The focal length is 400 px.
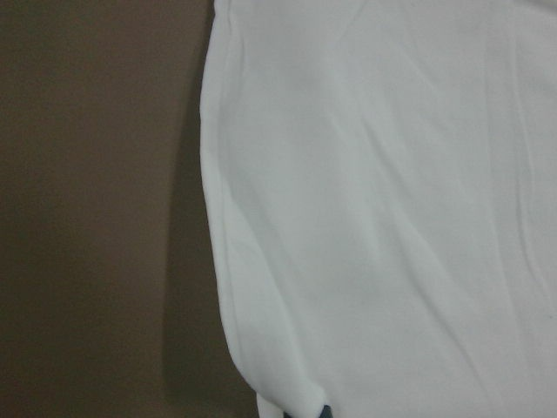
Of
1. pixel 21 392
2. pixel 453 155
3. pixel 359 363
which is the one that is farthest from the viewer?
pixel 453 155

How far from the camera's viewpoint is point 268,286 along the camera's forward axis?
18.1cm

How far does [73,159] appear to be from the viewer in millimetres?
175

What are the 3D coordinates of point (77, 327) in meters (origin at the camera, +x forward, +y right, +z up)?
(0.167, -0.083, -0.048)

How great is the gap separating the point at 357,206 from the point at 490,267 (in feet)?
0.269

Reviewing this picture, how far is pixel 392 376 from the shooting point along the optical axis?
7.65 inches

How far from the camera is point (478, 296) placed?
0.210m

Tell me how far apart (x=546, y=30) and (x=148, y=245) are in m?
0.257

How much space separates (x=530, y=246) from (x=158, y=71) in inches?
8.36

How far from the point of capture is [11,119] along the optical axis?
0.561 ft

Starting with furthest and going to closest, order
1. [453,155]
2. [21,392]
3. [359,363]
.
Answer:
1. [453,155]
2. [359,363]
3. [21,392]

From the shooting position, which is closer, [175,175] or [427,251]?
[175,175]

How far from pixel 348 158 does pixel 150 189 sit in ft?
0.314

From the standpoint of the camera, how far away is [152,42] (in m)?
0.188

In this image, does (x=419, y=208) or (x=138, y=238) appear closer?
(x=138, y=238)

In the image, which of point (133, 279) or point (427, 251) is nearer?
point (133, 279)

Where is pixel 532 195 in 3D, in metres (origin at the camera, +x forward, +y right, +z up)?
(0.225, 0.141, 0.009)

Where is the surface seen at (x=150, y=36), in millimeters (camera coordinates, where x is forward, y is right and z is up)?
(188, -60, 82)

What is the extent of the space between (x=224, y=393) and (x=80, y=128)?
13.2 centimetres

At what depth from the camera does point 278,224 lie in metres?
0.190

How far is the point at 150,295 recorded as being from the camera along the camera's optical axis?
0.573ft

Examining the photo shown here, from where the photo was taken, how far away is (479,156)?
8.84 inches

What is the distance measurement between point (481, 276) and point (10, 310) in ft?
0.723
